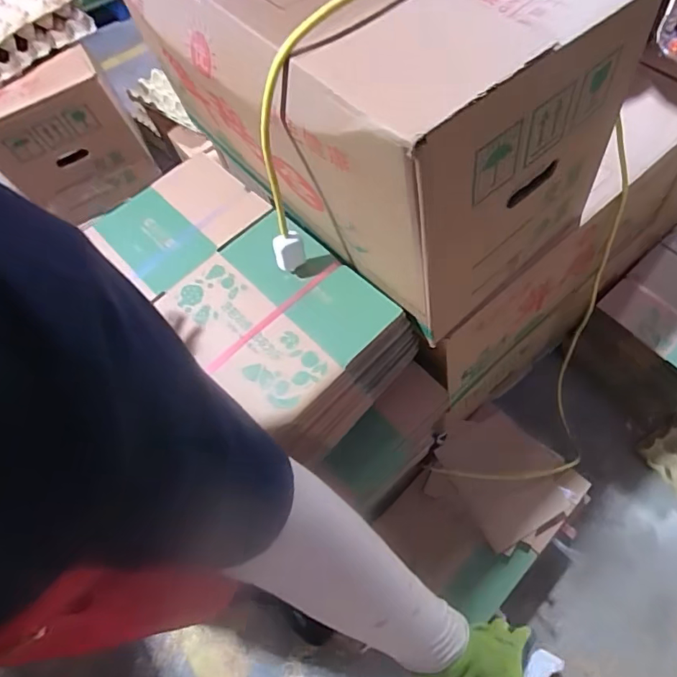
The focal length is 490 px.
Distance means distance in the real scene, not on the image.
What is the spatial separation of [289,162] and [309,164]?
0.062 meters

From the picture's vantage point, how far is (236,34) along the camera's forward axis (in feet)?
1.462

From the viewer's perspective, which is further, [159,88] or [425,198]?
[159,88]

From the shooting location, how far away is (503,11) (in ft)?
1.268

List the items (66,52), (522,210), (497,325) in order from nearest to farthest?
(522,210)
(497,325)
(66,52)

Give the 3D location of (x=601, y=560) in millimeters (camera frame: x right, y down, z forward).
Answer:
(612, 507, 1053)

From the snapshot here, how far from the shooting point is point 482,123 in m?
0.349

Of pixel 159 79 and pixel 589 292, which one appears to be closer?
pixel 589 292

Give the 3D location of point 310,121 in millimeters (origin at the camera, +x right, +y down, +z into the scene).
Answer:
(-19, -181, 406)

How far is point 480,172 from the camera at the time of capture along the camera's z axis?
0.392 meters

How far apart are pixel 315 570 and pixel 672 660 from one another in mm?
1059

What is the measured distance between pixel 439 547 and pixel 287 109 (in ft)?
2.771

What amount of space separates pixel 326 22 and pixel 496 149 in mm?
175

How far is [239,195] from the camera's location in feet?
2.281

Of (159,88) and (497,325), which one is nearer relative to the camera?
(497,325)

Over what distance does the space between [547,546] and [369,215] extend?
802 millimetres

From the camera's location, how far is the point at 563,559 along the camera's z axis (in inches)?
36.86

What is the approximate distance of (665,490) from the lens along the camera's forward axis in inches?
41.79

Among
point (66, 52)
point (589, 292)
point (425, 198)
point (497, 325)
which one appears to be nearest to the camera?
point (425, 198)

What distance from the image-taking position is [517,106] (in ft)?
1.191

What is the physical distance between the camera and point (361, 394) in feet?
1.970

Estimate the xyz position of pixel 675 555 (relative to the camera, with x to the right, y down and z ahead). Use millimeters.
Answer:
(779, 496, 1026)

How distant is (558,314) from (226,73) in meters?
0.692
